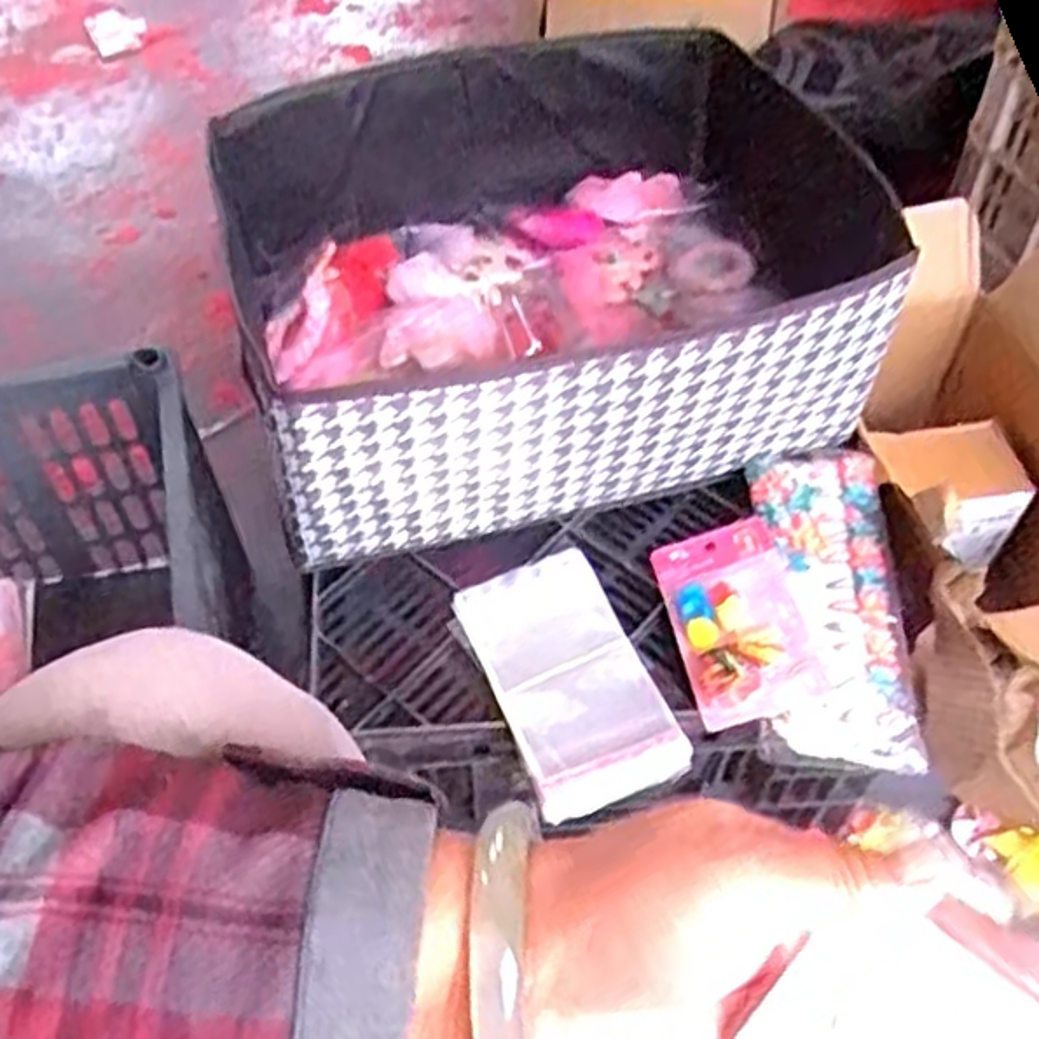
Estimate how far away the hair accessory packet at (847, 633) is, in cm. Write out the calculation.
Endpoints: (812, 453), (855, 768)
Physical span ~ 20.7 cm
Span in the image = sqrt((855 - 812)**2 + (768 - 453)**2) = 318 px
Focal length ~ 1050 px
Distance from the camera = focal length * physical span / span in the image = 1050 * 20.7 / 318 = 68.3 cm
